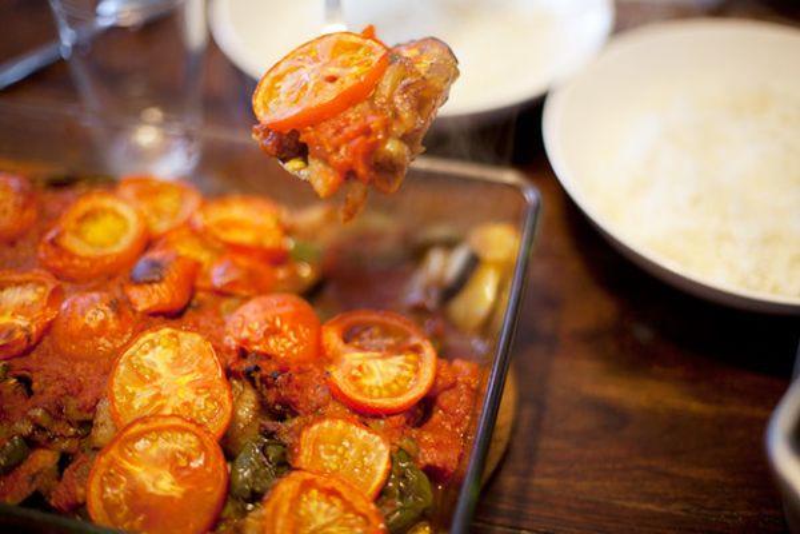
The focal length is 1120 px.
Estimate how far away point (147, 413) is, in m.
0.403
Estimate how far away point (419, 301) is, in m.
0.514
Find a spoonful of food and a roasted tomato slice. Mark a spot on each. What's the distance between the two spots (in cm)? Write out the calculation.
Spoonful of food: pixel (351, 107), depth: about 42.0 cm
Roasted tomato slice: pixel (319, 80), depth: about 41.4 cm
Offset across the image: about 1.5 cm
Depth offset = 42.0 - 41.4 = 0.6 cm
Straight-line distance = sqrt(offset across the image^2 + depth offset^2) = sqrt(1.5^2 + 0.6^2) = 1.6 cm
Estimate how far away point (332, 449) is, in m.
0.402
